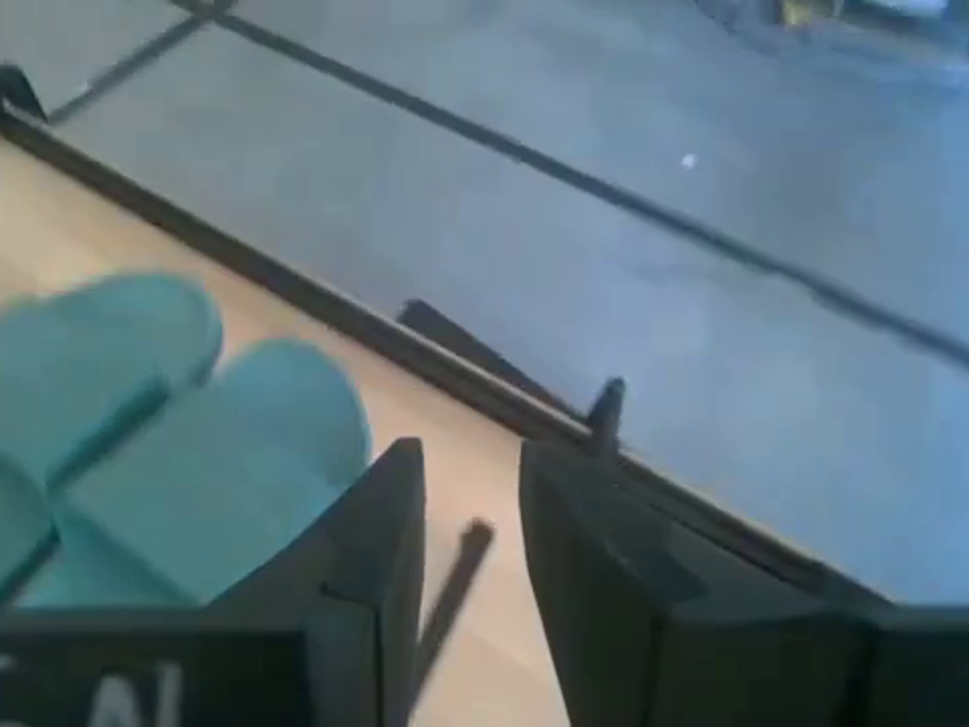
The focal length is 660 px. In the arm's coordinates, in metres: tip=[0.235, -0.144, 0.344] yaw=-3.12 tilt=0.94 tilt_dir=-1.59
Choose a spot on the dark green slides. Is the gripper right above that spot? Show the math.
Dark green slides: at (81, 465)
Spot straight below the gripper: (406, 704)
Gap right in the picture ≈ -0.148 m
Gap up in the picture ≈ 0.070 m
Picture right, in the arm's axes = (cos(yaw), sin(yaw)) = (cos(-3.12), sin(-3.12)) = (-1.000, -0.022)
Picture up, in the arm's axes = (-sin(yaw), cos(yaw)) = (0.022, -1.000)
Move = gap right · picture right + gap up · picture up = -0.148 · (-1.000, -0.022) + 0.070 · (0.022, -1.000) = (0.150, -0.067) m
New position = tip + move = (0.235, -0.144) + (0.150, -0.067) = (0.385, -0.211) m
Length of the move = √(0.150² + (-0.067)²) = 0.164 m
Lined up (within 0.02 m)? 0.164 ≥ 0.02, so no
